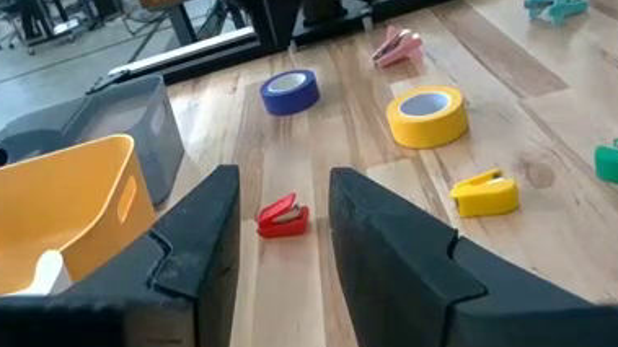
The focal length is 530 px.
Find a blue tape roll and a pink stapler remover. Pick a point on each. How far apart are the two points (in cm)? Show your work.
Blue tape roll: at (291, 95), depth ≈ 56.4 cm
Pink stapler remover: at (403, 46), depth ≈ 59.0 cm
Difference in the image plane ≈ 14.0 cm
Depth difference = 59.0 − 56.4 = 2.6 cm
Straight-line distance = √(difference in the image plane² + depth difference²) = √(14.0² + 2.6²) = 14.2 cm
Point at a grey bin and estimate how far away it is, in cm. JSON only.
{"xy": [26, 139], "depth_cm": 61.5}
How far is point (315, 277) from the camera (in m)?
0.340
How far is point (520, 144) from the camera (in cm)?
39.0
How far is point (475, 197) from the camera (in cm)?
33.5
